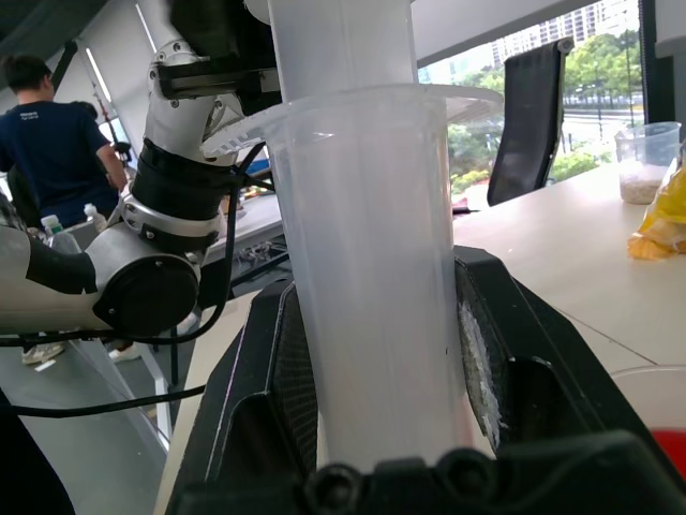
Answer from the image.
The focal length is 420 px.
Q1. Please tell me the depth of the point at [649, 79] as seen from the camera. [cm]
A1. roughly 83.7 centimeters

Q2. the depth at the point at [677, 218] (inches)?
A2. roughly 17.4 inches

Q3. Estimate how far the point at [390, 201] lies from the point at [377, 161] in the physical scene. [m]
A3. roughly 0.007 meters

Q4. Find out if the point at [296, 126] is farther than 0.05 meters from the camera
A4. yes

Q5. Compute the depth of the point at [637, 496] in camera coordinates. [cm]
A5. roughly 5.0 centimeters

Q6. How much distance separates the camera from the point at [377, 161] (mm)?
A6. roughly 74 millimeters

